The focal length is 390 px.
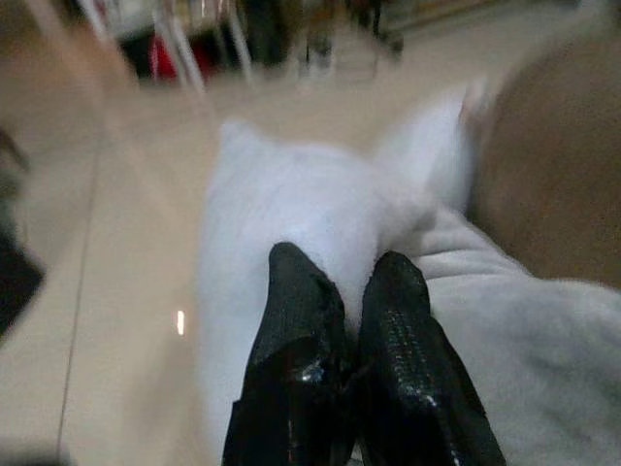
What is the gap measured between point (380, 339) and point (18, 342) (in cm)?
103.7

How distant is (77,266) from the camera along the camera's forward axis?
0.979 meters

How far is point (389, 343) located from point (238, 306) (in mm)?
55

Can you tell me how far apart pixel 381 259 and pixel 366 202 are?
0.022 metres

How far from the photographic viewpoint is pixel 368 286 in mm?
76

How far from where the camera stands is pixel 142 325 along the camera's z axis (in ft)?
2.613

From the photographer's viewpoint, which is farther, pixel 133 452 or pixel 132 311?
pixel 132 311

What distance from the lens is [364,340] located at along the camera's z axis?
6.9cm

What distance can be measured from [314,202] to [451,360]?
0.052m

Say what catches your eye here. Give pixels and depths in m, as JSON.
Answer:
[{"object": "grey fabric", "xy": [291, 193], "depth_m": 0.112}]

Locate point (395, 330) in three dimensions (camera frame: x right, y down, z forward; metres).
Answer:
(0.013, 0.016, 0.065)

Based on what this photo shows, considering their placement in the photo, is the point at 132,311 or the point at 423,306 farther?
the point at 132,311

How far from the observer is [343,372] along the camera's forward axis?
62 millimetres

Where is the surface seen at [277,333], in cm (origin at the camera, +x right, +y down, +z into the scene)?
(-0.6, 1.7, 6.4)

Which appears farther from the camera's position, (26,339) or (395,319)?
(26,339)

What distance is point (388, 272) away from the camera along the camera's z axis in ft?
0.252

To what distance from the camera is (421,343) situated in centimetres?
6.2

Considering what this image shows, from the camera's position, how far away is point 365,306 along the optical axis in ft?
0.241
